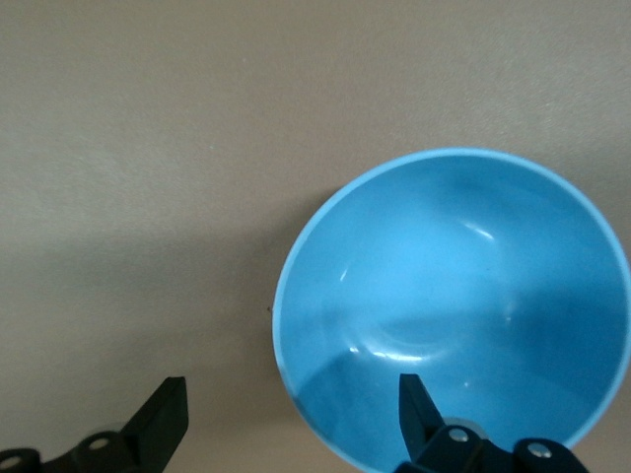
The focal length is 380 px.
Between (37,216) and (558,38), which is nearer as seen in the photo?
(558,38)

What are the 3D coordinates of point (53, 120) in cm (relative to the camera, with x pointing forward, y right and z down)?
(19.2, -13.4, -6.1)

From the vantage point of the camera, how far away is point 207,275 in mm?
199

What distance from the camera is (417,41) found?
0.181m

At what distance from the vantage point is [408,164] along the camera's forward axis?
0.447 ft

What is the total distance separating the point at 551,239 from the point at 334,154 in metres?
0.103

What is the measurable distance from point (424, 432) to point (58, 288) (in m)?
0.196

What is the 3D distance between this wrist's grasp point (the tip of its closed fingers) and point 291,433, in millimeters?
63

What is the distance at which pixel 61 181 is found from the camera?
196 millimetres

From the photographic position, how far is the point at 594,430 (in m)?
0.203

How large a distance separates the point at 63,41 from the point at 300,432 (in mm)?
235

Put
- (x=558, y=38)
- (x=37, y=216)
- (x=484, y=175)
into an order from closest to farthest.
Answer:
(x=484, y=175) → (x=558, y=38) → (x=37, y=216)

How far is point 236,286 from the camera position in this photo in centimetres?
20.0

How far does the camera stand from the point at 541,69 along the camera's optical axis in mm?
181

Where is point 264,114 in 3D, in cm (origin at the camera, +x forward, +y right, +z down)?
(18.8, -2.7, -6.2)

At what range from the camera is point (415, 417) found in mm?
122

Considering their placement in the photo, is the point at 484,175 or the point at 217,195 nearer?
the point at 484,175

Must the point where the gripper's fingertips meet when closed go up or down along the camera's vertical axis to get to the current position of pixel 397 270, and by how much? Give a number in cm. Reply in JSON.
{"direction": "up", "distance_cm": 4.8}

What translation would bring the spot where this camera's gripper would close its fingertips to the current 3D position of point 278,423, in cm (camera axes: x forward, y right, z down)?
(4.5, -1.2, 3.8)

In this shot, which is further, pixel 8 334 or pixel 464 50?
pixel 8 334

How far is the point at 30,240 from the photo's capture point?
201 millimetres

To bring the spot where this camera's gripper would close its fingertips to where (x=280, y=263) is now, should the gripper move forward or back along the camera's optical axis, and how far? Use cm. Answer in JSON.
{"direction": "forward", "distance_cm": 3.3}

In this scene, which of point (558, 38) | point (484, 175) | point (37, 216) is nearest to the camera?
point (484, 175)

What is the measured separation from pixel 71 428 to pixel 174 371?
0.071 m

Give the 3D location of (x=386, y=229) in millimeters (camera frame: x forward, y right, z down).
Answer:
(178, 32, -5)

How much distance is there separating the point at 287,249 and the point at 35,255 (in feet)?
0.442

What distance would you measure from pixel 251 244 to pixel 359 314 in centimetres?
6.5
